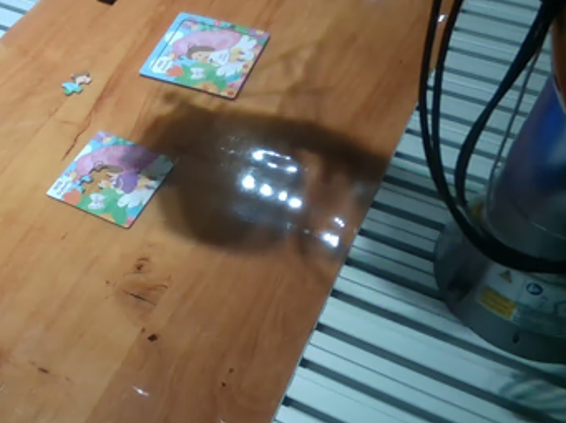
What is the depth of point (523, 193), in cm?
67.9
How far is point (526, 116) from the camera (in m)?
0.696
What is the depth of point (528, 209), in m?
0.675
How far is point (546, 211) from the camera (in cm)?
66.4
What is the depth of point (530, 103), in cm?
69.7
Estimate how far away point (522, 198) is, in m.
0.680
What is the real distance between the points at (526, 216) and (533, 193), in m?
0.022
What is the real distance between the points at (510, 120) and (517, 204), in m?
0.086
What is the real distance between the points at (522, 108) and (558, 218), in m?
0.109
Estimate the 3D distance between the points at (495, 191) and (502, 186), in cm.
1.0
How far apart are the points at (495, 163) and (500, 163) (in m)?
0.008
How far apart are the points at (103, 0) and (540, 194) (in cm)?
48.5
